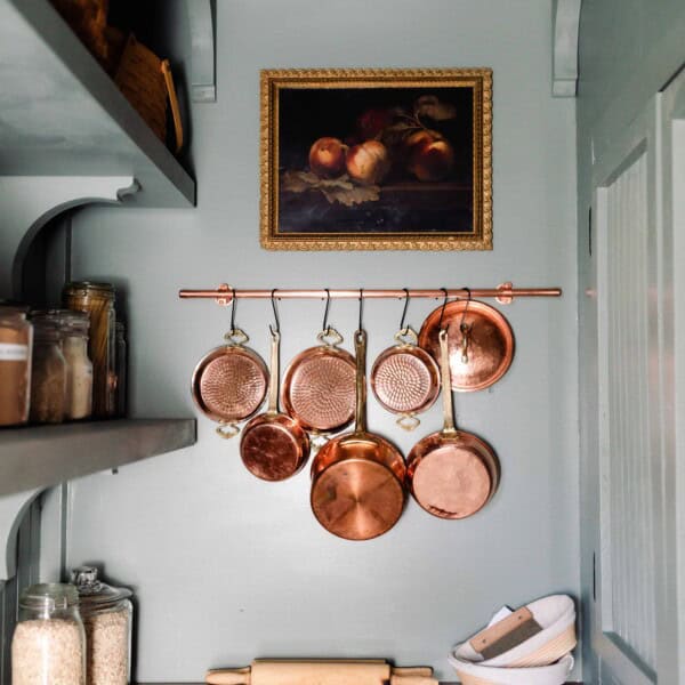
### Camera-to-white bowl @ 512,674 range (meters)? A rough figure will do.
2.3 m

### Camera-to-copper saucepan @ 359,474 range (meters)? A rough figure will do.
2.4 m

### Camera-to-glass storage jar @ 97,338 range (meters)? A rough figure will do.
2.3 m

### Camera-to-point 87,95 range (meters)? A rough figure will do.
1.8 m

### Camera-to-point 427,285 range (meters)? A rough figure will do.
2.5 m

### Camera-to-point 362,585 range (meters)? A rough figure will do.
2.5 m

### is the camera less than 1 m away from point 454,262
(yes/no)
No

